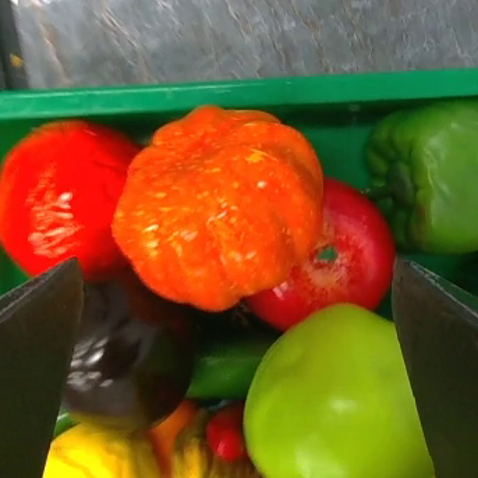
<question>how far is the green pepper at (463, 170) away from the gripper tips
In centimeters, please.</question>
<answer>13.0</answer>
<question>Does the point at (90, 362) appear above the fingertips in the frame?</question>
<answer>no</answer>
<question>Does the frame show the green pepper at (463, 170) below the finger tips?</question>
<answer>no</answer>
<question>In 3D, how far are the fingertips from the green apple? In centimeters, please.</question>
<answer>6.5</answer>
